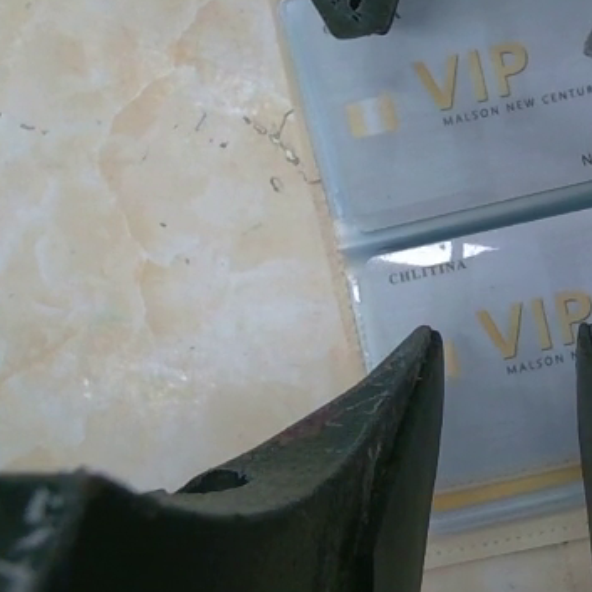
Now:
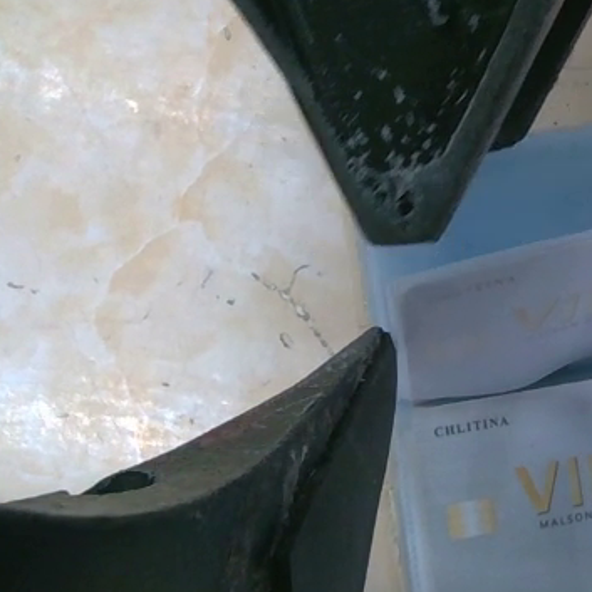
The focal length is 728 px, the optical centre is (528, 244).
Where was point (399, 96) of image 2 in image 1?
moved
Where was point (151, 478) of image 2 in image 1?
on the gripper
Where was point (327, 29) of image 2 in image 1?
moved
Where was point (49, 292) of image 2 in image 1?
[57, 133]
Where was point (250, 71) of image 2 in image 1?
out of view
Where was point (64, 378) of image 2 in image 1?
[71, 215]
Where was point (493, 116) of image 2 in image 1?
moved
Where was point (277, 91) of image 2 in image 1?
out of view
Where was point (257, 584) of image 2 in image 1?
on the gripper
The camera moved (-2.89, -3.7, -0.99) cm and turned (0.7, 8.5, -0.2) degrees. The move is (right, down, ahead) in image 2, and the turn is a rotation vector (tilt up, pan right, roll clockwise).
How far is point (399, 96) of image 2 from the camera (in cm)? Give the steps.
Match in image 1: it moved, so can't triangulate
Estimated depth ≈ 9.1 cm
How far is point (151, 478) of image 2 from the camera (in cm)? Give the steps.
Match in image 1: it moves with the camera, so can't triangulate
Estimated depth ≈ 7.4 cm
